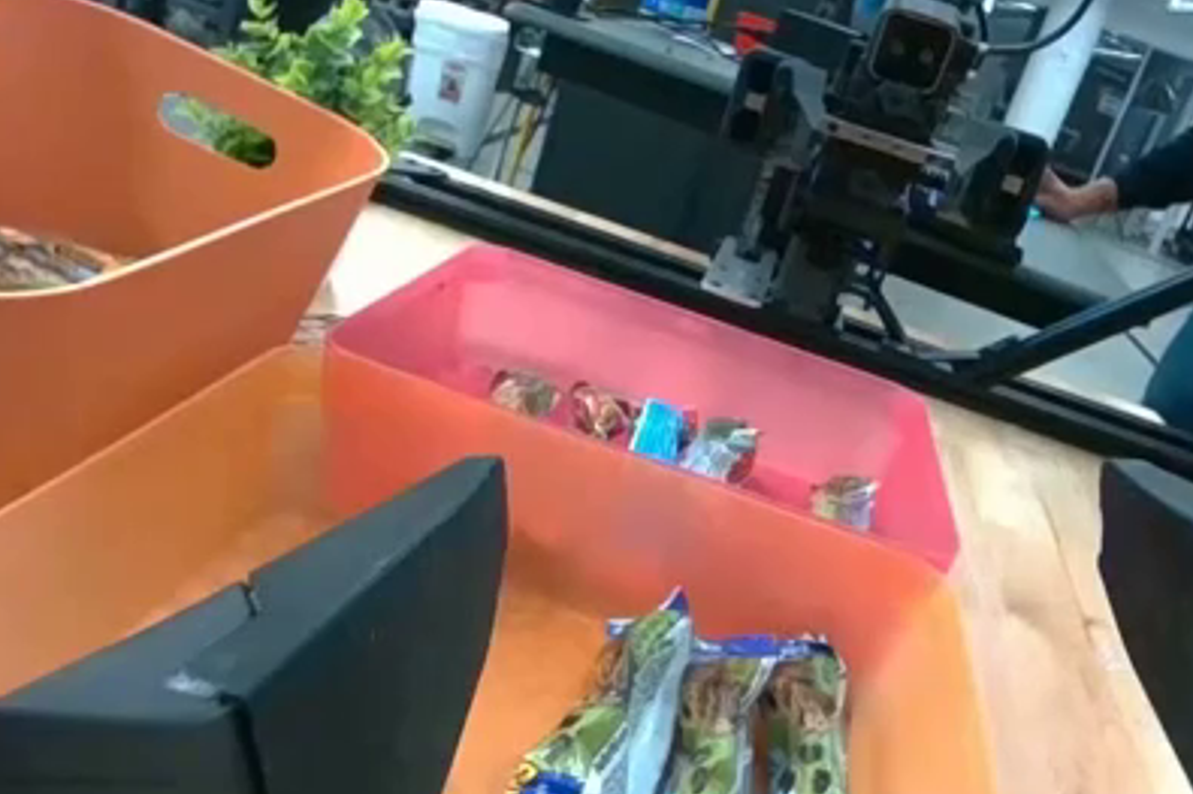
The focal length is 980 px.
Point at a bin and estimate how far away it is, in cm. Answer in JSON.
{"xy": [502, 309], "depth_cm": 53.7}
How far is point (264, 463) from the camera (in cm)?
34.9
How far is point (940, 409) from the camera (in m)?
0.736
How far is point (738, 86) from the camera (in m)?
0.578
